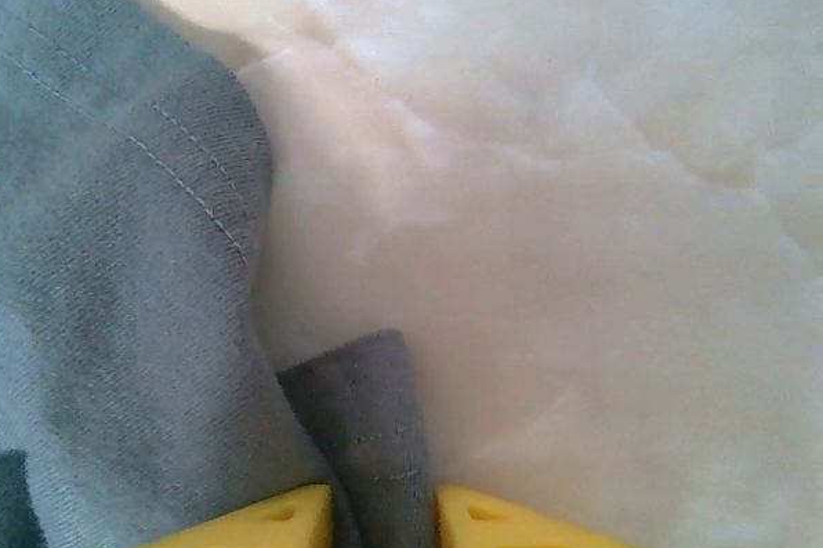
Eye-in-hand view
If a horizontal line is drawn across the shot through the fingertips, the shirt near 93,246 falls above it.
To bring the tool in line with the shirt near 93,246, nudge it left.
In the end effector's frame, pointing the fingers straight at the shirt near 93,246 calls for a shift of 5.0 cm left and 4.2 cm up.
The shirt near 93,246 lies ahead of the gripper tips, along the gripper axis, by 1.9 cm.
